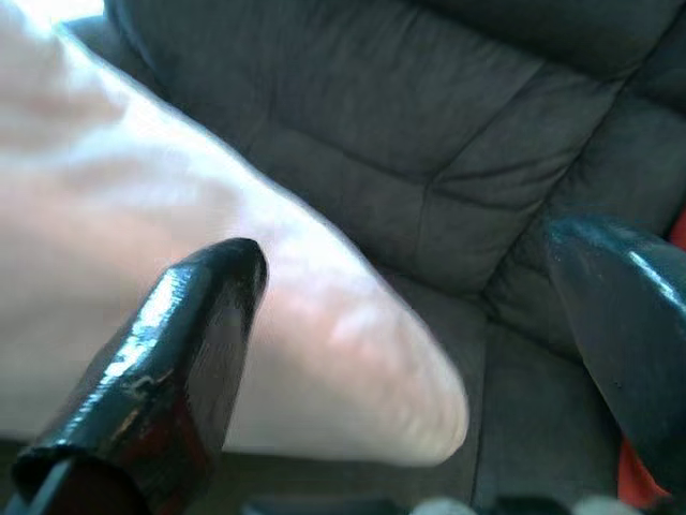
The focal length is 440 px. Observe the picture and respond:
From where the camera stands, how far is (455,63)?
524mm

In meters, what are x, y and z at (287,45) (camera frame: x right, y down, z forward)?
(-0.073, -0.253, 0.542)

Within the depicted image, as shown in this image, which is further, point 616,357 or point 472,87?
point 472,87

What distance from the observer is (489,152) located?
0.547m

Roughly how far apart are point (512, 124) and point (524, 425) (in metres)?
0.357

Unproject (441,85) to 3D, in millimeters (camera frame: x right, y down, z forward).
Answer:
(116, -198, 530)

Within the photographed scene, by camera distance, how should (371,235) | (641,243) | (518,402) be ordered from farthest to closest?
(371,235)
(518,402)
(641,243)

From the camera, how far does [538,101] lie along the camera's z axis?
52.7 cm

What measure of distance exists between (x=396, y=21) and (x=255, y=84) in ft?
0.630

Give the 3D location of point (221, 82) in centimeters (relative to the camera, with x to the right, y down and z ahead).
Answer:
(-16.3, -21.7, 56.7)

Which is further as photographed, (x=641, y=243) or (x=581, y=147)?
(x=581, y=147)

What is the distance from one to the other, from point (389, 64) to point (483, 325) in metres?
0.371

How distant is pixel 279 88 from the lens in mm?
560

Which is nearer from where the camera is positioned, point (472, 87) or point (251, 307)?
point (251, 307)

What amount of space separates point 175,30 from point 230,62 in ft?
0.277

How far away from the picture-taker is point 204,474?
68 millimetres

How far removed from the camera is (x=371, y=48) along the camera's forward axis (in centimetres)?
53.0

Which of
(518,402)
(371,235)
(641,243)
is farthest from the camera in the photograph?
(371,235)

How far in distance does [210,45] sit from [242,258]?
55.7cm

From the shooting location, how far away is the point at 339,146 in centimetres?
56.9

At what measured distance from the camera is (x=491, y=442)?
1.543 ft

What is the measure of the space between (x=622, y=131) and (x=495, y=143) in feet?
0.484

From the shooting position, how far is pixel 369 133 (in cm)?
55.5
